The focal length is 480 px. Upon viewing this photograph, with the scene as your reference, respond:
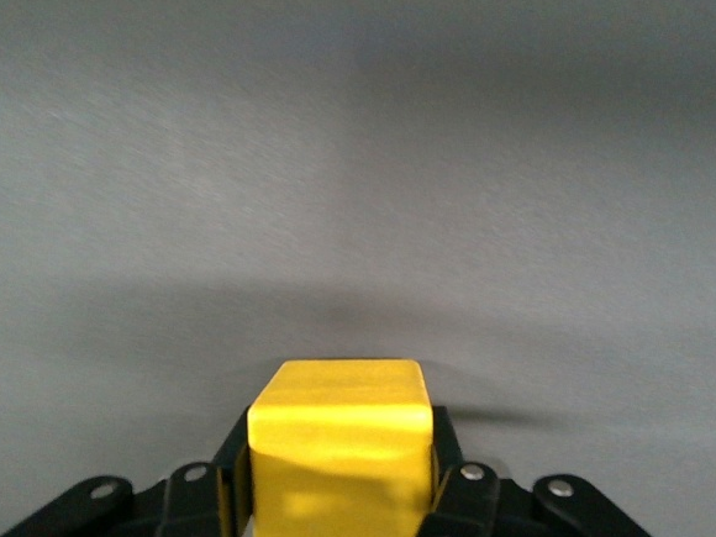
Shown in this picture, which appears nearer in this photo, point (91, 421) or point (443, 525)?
point (443, 525)

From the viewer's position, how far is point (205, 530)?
0.294ft

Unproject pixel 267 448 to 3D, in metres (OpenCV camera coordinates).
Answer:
(-0.025, 0.049, 0.130)

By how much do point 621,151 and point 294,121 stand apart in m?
0.12

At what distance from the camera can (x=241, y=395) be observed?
0.19 metres

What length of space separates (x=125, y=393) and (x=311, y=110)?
5.21 inches

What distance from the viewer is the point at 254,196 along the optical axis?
182mm

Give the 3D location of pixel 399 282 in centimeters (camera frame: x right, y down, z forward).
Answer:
(1.6, 0.5, 18.0)

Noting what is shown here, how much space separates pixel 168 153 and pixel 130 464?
0.12 metres

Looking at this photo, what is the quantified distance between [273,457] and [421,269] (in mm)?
85

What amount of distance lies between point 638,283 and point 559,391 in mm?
50

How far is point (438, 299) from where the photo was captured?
0.18m

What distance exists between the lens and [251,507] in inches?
5.52

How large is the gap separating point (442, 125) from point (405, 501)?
0.416ft

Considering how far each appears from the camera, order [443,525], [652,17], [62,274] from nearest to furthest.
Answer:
[443,525] → [652,17] → [62,274]

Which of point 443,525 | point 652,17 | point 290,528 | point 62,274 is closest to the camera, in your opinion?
point 443,525

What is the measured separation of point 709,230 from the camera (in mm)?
171

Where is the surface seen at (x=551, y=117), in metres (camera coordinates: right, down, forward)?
(0.071, -0.055, 0.173)

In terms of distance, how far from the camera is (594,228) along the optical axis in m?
0.17

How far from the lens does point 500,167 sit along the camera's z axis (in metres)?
0.17

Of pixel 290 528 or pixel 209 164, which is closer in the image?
pixel 290 528

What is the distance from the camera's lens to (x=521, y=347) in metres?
0.18

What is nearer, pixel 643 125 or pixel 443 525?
pixel 443 525
